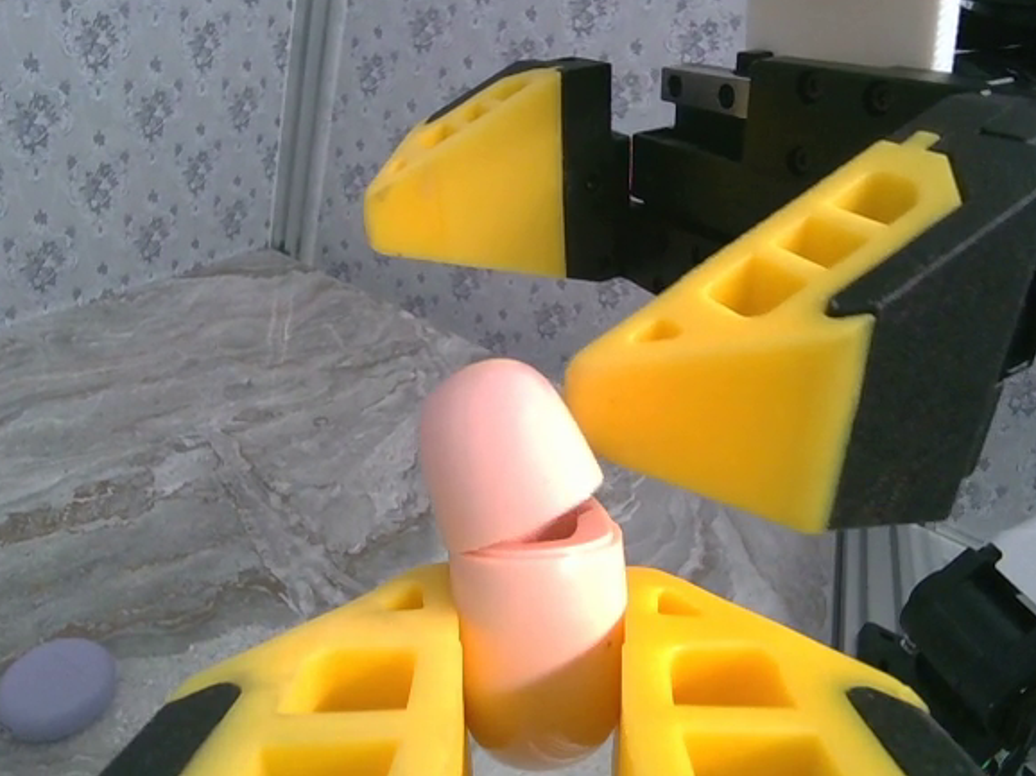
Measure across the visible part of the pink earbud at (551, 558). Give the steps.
Real size ≈ 1.9 cm
Opposite edges: (450, 576), (623, 546)
Size in the image = √((623 − 450)² + (576 − 546)²) = 176 px
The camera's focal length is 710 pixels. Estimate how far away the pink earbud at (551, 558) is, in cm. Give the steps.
Distance from the camera = focal length × real size / size in the image = 710 × 1.9 / 176 = 7.7 cm
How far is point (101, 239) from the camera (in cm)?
67.5
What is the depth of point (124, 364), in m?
0.594
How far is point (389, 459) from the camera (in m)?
0.580
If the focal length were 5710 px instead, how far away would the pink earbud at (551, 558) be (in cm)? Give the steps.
Distance from the camera = focal length × real size / size in the image = 5710 × 1.9 / 176 = 61.6 cm
